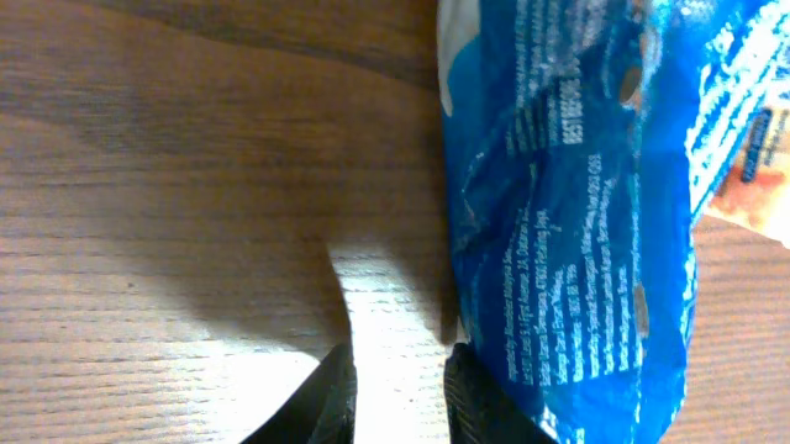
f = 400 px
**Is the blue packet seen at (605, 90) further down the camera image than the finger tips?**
No.

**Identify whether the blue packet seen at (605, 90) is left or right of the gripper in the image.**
Right.

